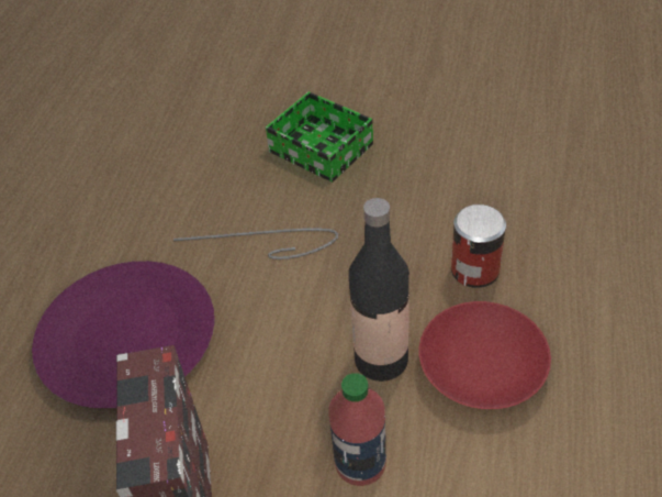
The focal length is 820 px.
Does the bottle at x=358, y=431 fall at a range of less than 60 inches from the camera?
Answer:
yes
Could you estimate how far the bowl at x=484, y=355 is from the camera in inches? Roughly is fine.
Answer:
45 inches
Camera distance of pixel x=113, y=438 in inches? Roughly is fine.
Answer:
43 inches
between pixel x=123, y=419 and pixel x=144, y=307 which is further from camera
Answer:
pixel x=144, y=307
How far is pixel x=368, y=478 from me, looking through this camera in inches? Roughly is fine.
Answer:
40 inches
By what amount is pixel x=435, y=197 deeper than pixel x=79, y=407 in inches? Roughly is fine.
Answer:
9 inches
